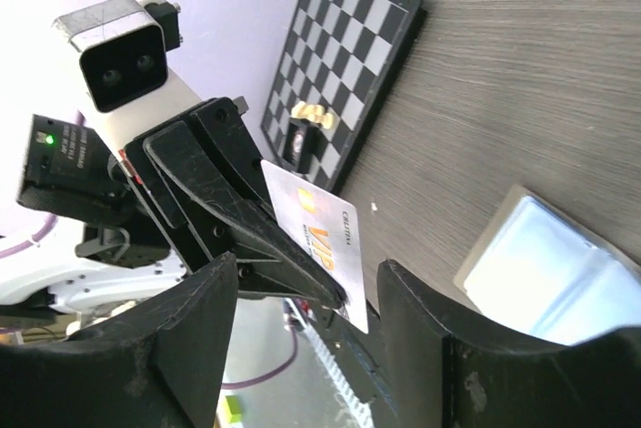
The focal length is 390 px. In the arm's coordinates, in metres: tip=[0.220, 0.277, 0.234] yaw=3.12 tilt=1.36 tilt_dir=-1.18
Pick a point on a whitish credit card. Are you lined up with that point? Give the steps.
Whitish credit card: pixel (334, 239)
Going straight down, the gripper lands at: (594, 283)
Offset right in the picture ≈ -0.004 m
Offset up in the picture ≈ 0.012 m
Picture right, in the arm's axes = (cos(yaw), sin(yaw)) = (cos(3.12), sin(3.12)) = (-1.000, 0.022)
Picture up, in the arm's axes = (-sin(yaw), cos(yaw)) = (-0.022, -1.000)
Move = offset right * picture right + offset up * picture up = -0.004 * (-1.000, 0.022) + 0.012 * (-0.022, -1.000) = (0.004, -0.012) m
New position = tip + move = (0.220, 0.277) + (0.004, -0.012) = (0.224, 0.265) m
Distance to move = sqrt(0.004^2 + (-0.012)^2) = 0.013 m
Lined up (within 0.02 m)? 0.013 < 0.02, so yes
